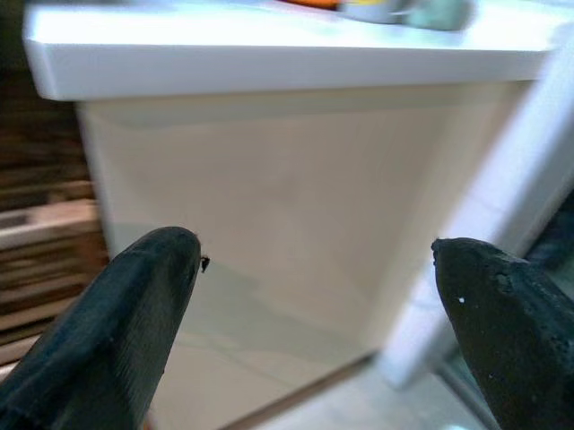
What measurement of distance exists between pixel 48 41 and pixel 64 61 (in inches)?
0.48

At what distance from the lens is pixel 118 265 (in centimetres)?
7.1

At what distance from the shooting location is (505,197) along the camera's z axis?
0.609m

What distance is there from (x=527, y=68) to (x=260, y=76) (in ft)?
1.255

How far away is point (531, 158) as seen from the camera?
22.08 inches

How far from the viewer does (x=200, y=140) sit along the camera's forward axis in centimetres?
30.3

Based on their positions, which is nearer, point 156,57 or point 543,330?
point 543,330

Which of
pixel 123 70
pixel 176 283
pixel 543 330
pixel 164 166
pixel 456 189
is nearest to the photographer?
pixel 543 330

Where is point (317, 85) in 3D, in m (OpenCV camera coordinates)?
(0.027, -0.110, 0.313)

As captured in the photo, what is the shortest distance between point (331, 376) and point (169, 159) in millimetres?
690

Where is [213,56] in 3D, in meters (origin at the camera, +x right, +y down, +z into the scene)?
(-0.052, -0.112, 0.259)

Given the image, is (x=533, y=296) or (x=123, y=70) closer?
(x=533, y=296)

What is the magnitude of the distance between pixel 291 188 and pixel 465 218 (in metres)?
0.404

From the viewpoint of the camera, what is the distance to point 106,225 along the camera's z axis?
0.307 metres

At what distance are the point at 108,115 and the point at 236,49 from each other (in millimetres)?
103

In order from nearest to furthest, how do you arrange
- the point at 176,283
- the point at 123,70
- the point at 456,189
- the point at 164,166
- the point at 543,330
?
the point at 543,330 < the point at 176,283 < the point at 123,70 < the point at 164,166 < the point at 456,189

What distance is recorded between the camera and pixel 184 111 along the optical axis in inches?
10.97

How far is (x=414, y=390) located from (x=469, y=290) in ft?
3.177

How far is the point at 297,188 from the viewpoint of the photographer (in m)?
0.399

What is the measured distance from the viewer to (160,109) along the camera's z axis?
26.8 cm

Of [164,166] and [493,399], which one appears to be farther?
[164,166]

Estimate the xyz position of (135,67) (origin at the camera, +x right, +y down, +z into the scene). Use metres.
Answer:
(-0.099, -0.096, 0.239)

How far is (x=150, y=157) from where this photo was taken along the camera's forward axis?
292 mm
